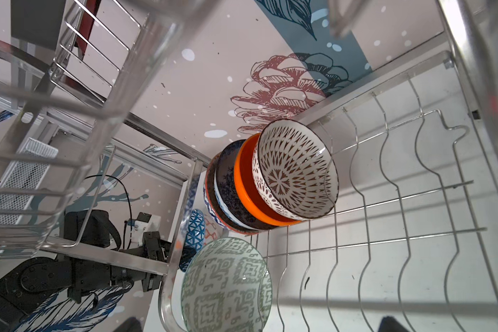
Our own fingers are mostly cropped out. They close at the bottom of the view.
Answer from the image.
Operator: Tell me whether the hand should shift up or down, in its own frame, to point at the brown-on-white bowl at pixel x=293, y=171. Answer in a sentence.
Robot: To aim directly at the brown-on-white bowl at pixel x=293, y=171, the end effector must shift, in its own frame, down.
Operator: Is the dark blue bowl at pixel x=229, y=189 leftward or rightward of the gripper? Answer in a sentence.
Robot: In this image, the dark blue bowl at pixel x=229, y=189 sits on the gripper's left.
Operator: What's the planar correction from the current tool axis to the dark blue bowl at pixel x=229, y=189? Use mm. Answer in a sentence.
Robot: The sideways and vertical offset from the gripper's axis to the dark blue bowl at pixel x=229, y=189 is 34 millimeters left and 36 millimeters down.
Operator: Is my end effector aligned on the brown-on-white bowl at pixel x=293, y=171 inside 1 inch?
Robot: nope
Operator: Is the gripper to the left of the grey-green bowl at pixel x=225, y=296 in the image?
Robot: nope
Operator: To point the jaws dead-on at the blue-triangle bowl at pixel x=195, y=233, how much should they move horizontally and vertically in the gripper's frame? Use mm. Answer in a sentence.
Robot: To center the blue-triangle bowl at pixel x=195, y=233 on the tool axis, the gripper moves 124 millimeters left and 192 millimeters down.
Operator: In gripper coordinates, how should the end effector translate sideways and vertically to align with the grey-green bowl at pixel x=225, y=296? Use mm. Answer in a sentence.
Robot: The alignment correction needed for the grey-green bowl at pixel x=225, y=296 in gripper coordinates is 44 millimeters left and 171 millimeters down.
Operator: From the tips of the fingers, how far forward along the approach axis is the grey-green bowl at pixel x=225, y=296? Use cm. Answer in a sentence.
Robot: To be level with the grey-green bowl at pixel x=225, y=296, the gripper must still advance 16.5 centimeters.
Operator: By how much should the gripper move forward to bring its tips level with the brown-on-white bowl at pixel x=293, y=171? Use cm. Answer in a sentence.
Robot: The forward distance from the fingertips along the approach axis to the brown-on-white bowl at pixel x=293, y=171 is 23.1 centimeters.
